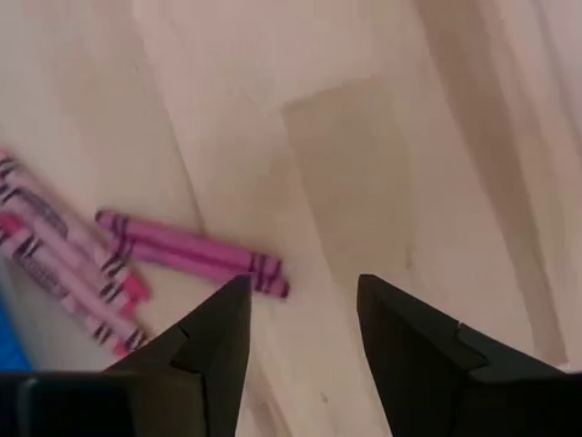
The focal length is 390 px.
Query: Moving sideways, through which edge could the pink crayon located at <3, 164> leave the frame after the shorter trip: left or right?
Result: left
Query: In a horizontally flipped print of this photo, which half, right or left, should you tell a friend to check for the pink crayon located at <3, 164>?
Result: right
